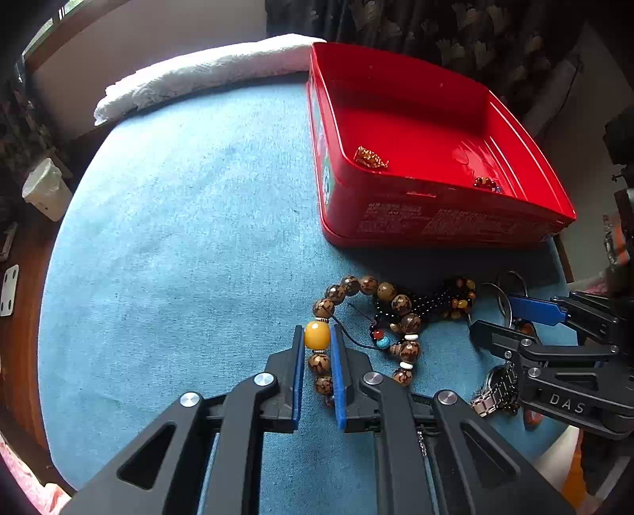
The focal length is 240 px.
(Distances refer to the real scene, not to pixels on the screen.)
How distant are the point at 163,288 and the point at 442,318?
0.608 feet

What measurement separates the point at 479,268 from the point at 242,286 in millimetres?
178

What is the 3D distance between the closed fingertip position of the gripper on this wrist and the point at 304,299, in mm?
22

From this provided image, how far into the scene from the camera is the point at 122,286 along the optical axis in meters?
0.13

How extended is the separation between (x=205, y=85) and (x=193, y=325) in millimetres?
292

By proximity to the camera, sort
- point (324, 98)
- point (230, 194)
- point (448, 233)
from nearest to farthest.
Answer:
point (324, 98)
point (448, 233)
point (230, 194)

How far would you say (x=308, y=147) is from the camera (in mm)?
192

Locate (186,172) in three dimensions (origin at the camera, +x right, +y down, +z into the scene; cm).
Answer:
(-10.9, -8.1, 17.1)

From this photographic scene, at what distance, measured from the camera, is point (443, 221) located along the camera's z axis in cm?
13.1

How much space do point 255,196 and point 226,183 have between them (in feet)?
0.09

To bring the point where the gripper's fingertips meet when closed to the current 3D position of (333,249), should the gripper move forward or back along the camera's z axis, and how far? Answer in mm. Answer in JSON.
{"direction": "forward", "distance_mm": 27}

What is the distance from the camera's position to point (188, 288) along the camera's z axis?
13.7 centimetres

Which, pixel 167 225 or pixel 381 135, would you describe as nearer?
pixel 167 225

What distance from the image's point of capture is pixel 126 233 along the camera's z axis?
14.5 centimetres

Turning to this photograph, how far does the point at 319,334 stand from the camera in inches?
4.40

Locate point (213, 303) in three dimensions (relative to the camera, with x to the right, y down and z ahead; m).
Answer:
(-0.062, 0.020, 0.135)

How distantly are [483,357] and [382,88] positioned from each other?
1.017ft

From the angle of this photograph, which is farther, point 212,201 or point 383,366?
point 212,201

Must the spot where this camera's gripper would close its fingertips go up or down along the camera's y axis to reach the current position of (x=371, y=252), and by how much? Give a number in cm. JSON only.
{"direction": "up", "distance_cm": 4.6}

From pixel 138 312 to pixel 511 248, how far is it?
12.08 inches

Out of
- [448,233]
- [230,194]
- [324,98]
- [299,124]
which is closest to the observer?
[324,98]

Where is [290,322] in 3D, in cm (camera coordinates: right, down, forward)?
(-1.5, 3.1, 13.7)

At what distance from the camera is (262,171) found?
17.7 centimetres

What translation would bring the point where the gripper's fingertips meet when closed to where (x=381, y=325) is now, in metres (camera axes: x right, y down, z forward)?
(0.039, -0.002, 0.006)

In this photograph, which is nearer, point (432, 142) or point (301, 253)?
point (301, 253)

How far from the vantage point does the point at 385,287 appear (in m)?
0.13

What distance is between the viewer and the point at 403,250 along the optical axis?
0.532 ft
